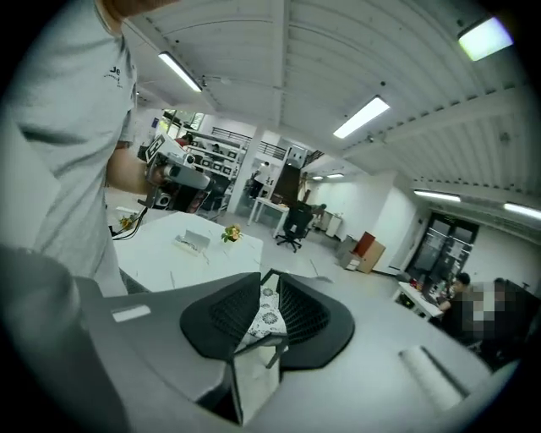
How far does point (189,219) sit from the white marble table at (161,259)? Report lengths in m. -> 0.46
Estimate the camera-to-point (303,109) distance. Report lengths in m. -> 2.21
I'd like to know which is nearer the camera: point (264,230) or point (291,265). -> point (291,265)
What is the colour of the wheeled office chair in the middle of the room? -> The wheeled office chair is black.
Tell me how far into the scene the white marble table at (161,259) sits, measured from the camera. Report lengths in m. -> 0.43
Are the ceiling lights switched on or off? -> Switched on
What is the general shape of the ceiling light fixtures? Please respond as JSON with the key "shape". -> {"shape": "rectangular"}
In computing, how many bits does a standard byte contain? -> Eight bits
